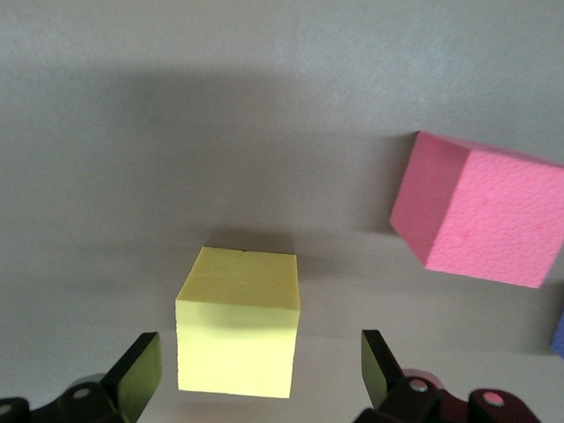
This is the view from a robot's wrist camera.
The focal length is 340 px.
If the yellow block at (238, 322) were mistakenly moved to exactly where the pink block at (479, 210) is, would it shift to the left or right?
Right
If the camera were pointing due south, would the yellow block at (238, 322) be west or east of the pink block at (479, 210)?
East
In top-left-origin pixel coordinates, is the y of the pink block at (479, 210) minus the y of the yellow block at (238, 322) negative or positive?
Negative
